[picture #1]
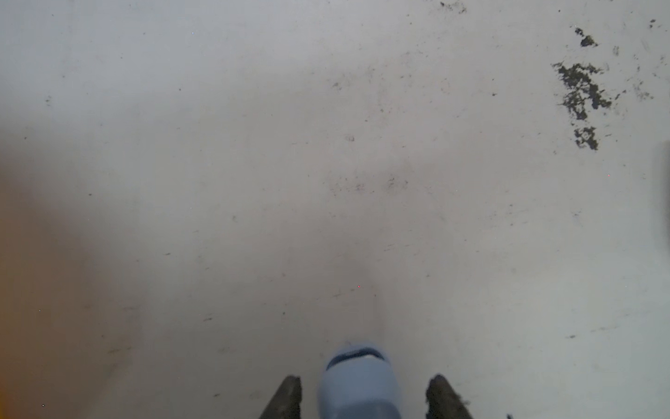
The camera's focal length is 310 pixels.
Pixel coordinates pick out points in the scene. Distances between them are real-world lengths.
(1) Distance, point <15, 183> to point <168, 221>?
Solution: The 3D distance between point <15, 183> and point <168, 221> comes to 73mm.
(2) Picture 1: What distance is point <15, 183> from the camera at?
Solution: Measured from the camera, point <15, 183> is 155mm away.
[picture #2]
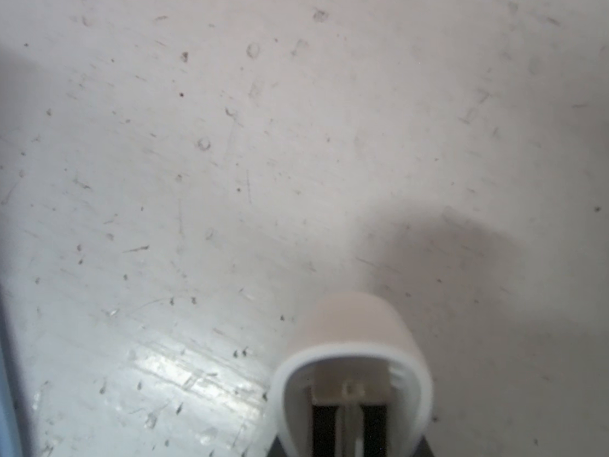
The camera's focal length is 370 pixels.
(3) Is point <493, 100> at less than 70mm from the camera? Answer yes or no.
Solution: no
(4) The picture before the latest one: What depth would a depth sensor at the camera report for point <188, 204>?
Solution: Looking through the camera, point <188, 204> is about 148mm away.
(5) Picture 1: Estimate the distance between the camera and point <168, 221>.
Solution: Seen from the camera, point <168, 221> lies at a depth of 146mm.
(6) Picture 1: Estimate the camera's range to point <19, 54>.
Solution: Measured from the camera, point <19, 54> is 174mm away.
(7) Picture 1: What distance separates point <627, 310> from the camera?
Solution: The camera is separated from point <627, 310> by 123mm.
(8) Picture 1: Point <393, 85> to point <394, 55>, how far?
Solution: A string stretched from point <393, 85> to point <394, 55> would measure 17mm.
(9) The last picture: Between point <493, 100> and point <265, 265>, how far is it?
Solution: The vector from point <265, 265> to point <493, 100> has a length of 78mm.
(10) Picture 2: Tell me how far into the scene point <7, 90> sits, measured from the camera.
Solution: In camera coordinates, point <7, 90> has a depth of 118mm.
